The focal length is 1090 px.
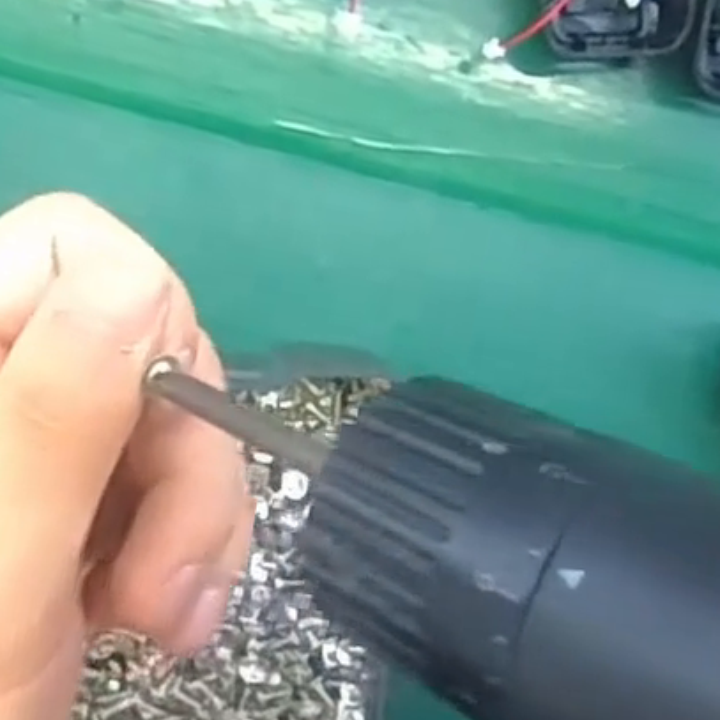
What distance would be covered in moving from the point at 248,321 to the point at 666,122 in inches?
5.40

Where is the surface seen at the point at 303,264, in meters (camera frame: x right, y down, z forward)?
(-0.016, -0.028, 0.307)

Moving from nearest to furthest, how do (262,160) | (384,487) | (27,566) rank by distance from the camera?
(384,487) < (27,566) < (262,160)

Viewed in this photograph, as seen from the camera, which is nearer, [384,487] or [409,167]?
[384,487]

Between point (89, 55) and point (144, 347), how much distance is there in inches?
6.42

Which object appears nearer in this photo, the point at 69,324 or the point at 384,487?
the point at 384,487

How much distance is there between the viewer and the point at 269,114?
12.07 inches

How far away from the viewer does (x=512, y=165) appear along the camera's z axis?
31.5 cm

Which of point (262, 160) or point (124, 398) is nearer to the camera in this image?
point (124, 398)

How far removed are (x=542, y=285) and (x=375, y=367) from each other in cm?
5.5

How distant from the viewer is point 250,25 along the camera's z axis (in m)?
0.304

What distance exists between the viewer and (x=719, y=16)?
30.8 cm

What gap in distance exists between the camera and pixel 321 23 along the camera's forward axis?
0.305 meters

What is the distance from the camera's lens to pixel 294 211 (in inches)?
11.96

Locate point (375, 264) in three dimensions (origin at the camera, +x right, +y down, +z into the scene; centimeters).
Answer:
(0.5, -2.8, 31.0)

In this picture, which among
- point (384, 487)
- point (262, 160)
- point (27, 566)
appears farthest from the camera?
point (262, 160)

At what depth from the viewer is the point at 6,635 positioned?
0.158m

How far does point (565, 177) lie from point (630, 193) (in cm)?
2.1

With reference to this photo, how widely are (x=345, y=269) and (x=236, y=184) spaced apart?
39 mm

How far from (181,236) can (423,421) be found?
188 mm

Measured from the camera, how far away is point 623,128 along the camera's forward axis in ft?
1.046

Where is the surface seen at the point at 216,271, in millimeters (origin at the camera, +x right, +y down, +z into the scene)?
(-40, -25, 302)

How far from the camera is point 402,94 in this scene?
0.310m
